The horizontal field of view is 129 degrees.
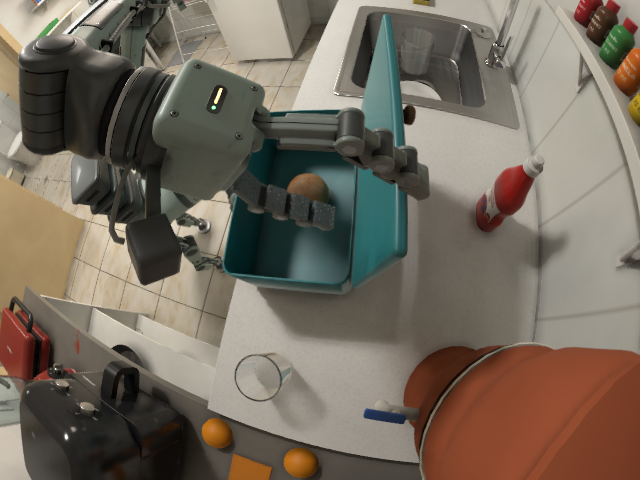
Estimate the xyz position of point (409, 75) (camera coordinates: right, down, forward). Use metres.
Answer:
(0.323, -0.594, 0.871)

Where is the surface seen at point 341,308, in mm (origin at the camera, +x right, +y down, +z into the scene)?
(40, 126, 511)

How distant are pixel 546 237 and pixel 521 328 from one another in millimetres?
195

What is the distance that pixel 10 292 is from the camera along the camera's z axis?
113.5cm

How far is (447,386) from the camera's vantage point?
255 mm

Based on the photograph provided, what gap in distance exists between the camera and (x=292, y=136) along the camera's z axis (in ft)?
0.468

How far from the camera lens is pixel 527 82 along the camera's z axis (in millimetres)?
541

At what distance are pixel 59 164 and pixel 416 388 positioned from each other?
3.791 m

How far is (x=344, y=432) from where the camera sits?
1.444ft

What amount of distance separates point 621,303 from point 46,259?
2.829m

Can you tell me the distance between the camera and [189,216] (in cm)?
148.7

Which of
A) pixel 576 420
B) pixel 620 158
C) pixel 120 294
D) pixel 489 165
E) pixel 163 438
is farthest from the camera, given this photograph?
pixel 120 294

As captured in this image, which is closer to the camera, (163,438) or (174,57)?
(163,438)

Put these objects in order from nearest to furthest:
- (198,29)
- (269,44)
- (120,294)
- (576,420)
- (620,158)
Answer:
1. (576,420)
2. (620,158)
3. (120,294)
4. (269,44)
5. (198,29)

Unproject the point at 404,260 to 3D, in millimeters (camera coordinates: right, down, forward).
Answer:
(160, 39, 521)

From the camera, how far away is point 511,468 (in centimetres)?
9.6

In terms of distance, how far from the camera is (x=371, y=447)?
0.424 m

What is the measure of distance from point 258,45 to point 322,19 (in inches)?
29.45

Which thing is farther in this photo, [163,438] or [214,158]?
[163,438]

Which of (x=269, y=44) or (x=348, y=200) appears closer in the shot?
(x=348, y=200)

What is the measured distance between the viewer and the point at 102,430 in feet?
0.962

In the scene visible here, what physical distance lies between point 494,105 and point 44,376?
4.658 feet

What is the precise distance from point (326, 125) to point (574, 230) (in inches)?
19.86
